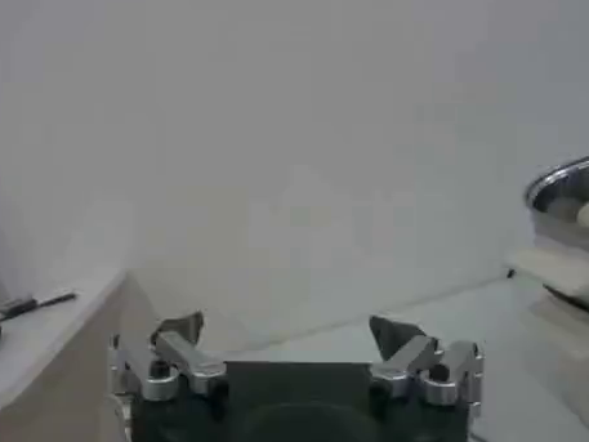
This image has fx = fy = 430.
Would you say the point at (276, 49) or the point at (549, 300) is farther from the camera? the point at (276, 49)
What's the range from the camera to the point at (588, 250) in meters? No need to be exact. 0.33 m
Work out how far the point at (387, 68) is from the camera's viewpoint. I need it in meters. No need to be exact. 0.66 m
